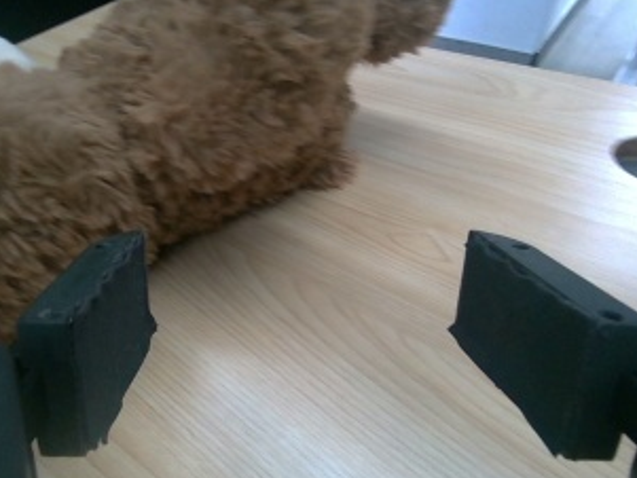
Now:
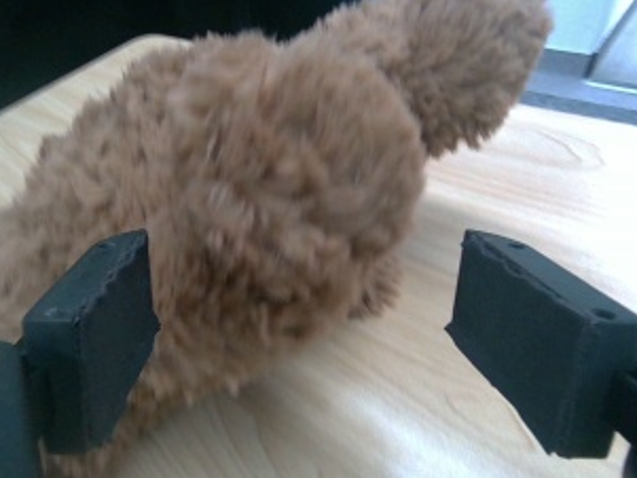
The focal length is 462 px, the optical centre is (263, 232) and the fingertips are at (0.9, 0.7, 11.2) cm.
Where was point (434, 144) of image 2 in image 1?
[382, 46]
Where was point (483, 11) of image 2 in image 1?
out of view
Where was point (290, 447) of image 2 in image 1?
[273, 268]
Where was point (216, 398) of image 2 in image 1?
[211, 239]
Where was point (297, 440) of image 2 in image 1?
[278, 264]
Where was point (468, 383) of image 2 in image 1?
[407, 227]
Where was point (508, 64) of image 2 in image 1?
out of view
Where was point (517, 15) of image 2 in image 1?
out of view
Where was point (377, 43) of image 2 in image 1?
out of view
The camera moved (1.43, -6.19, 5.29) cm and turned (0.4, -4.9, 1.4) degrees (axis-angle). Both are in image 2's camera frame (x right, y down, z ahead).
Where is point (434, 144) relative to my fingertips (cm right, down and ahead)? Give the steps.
Same point in image 1: (382, 46)
Lens distortion: small
Without the rotation = (382, 46) rotated by (-0.4, 4.9, -1.4) degrees = (420, 42)
Shift in y = 42 - 144 = -102 px
Pixels from centre = 42 - 232 = -190 px
Depth = (focal length * move down - pixels from centre * move ahead) / shift = (462 * (-6.19) - (-190) * 5.29) / (-102) = (-2859.78 - (-1005.1)) / (-102) = -1854.68 / (-102) = 18.2 cm
Right of the camera = (x - centre x) * depth / focal length = (434 - 263) * 18.2 / 462 = 6.7 cm
Down from the camera = (y - centre y) * depth / focal length = (144 - 232) * 18.2 / 462 = -3.5 cm
Offset = (right, down, depth) - fingertips = (6.7, -3.5, 18.2) - (0.9, 0.7, 11.2) = (5.8, -4.2, 7.0) cm
Between the fingers? no
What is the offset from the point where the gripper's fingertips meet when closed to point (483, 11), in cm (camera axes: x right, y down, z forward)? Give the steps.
Same point in image 1: out of view, so can't triangulate
Estimated depth ≈ 16.0 cm
Right of the camera = (x - centre x) * depth / focal length = (483 - 263) * 16.0 / 462 = 7.6 cm
Down from the camera = (y - centre y) * depth / focal length = (11 - 232) * 16.0 / 462 = -7.7 cm
Offset = (right, down, depth) - fingertips = (7.6, -7.7, 16.0) - (0.9, 0.7, 11.2) = (6.7, -8.4, 4.8) cm
Between the fingers? no
